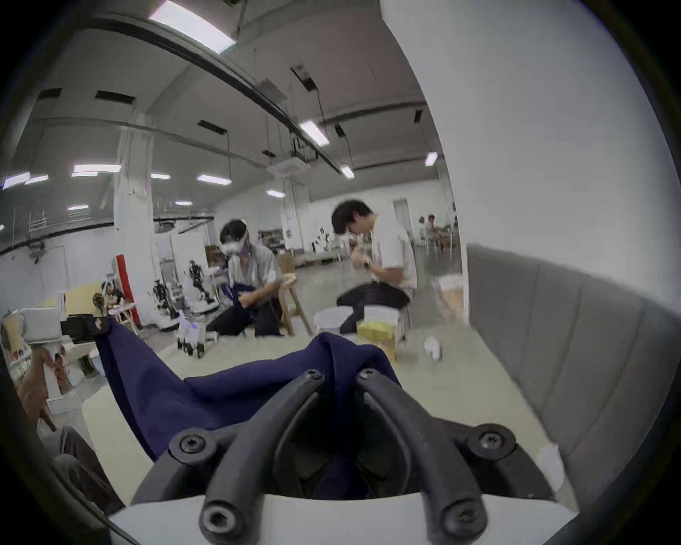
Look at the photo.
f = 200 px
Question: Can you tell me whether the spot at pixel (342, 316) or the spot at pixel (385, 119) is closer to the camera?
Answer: The spot at pixel (342, 316).

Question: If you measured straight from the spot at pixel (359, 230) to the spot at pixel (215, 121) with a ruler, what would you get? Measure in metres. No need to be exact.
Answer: 6.5 m.

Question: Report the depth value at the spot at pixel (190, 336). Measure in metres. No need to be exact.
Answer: 1.0 m.

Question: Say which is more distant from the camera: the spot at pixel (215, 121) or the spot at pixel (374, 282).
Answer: The spot at pixel (215, 121).

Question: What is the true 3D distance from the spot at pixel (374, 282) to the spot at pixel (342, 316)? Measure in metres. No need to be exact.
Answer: 0.3 m.

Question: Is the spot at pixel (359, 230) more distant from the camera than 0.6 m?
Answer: Yep.

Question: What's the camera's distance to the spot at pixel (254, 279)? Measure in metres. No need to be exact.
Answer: 1.4 m.

